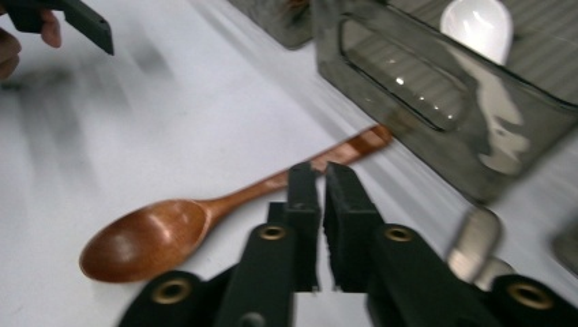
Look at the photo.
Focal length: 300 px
How far is the surface at (51, 297) located from the spoon located at (169, 236)? [inches] No need to be exact. Reply in plain English.
3 inches
Along the viewing direction, how far away is the spoon located at (169, 236)? [inches] No need to be exact. Reply in plain English.
About 6 inches.
3 inches: is the surface at (142, 229) farther than that from the camera?
Yep
Looking at this photo, what's the depth of the surface at (226, 210)? [inches] No need to be exact. Reply in plain English.
Around 6 inches.
In the actual world, the surface at (226, 210) is how far from the surface at (142, 229)? [inches] No need to be exact. Reply in plain English.
I get 2 inches.
Distance of the surface at (51, 297) from camera < 5 inches?
Nope
